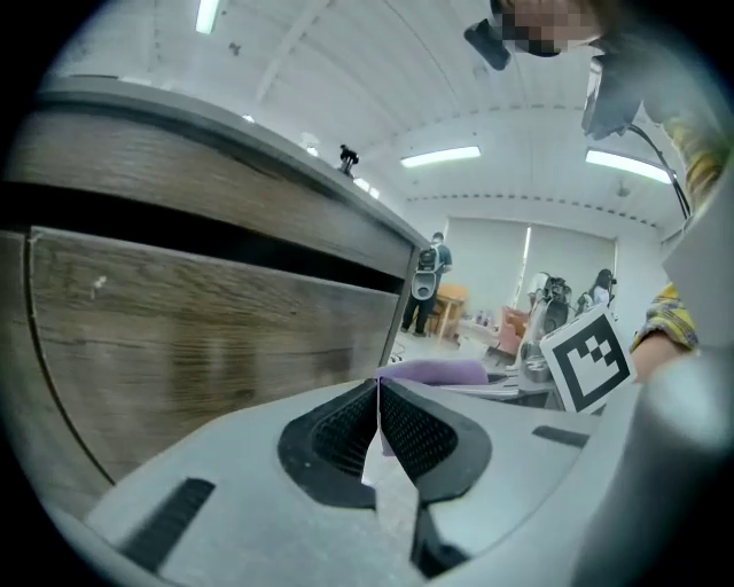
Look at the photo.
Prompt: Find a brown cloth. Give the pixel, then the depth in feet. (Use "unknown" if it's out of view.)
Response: unknown

